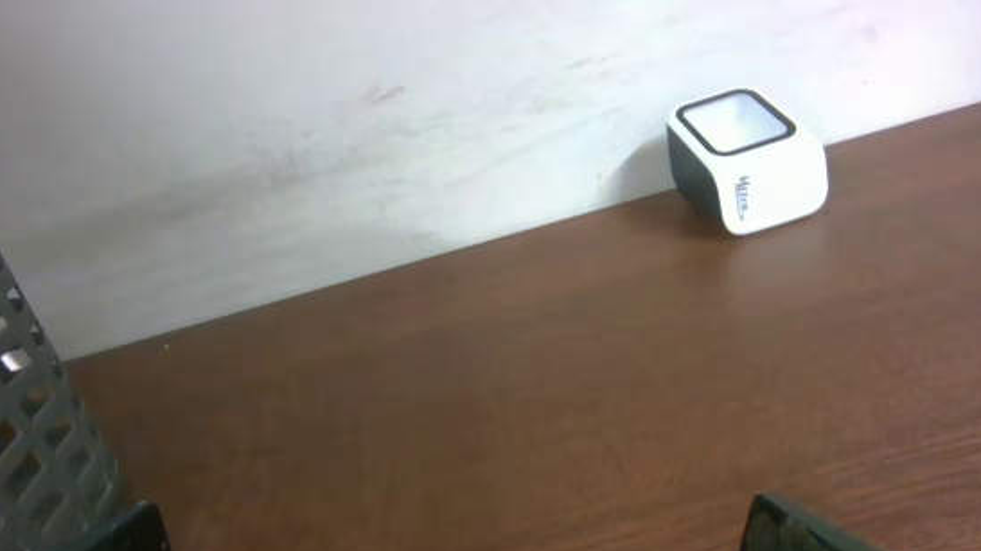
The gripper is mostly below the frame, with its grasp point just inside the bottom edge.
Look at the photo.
Query: The grey basket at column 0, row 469: how far in front of the fingers, along the direction the hand points, in centimetres?
Result: 14.8 cm
Query: The grey basket left of the gripper? Reply YES or NO.
Result: YES
